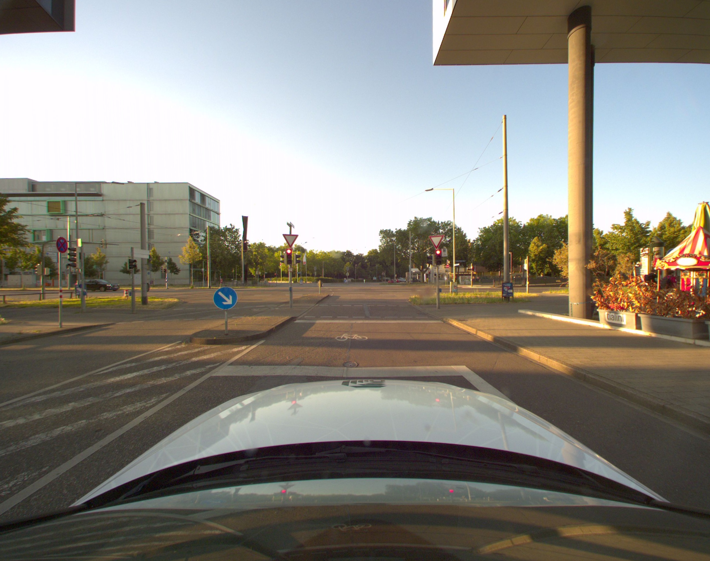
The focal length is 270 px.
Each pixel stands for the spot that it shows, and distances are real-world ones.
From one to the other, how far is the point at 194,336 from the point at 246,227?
2800 inches

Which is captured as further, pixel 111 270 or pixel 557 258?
pixel 111 270

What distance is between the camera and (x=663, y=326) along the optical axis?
6020 mm

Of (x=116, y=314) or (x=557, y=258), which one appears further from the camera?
(x=116, y=314)

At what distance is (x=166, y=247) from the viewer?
68700mm

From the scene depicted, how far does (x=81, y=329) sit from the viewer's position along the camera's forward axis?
31.8 ft

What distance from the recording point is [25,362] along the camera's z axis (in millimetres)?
5492

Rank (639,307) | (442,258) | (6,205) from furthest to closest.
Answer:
(442,258) → (6,205) → (639,307)

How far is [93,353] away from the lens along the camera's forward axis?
603 centimetres

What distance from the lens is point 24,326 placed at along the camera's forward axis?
992 cm

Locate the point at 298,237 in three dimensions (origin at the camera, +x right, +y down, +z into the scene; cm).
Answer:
(-394, -258, 1693)

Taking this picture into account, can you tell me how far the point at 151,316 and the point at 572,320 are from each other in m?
17.9

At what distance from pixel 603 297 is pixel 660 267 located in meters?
1.93

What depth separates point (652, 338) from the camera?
6.07m

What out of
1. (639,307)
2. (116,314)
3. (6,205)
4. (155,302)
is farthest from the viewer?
(6,205)

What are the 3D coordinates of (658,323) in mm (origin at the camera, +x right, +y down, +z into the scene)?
(6851, 1004, 6087)

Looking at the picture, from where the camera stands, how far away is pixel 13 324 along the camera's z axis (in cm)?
1045

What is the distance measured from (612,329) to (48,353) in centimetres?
1423

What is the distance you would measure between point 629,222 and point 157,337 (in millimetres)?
32512

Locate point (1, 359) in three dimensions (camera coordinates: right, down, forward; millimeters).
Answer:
(-7917, 1749, 5866)

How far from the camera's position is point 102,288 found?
33.2m

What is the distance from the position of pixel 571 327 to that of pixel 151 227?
8685cm

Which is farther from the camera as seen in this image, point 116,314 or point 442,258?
point 442,258
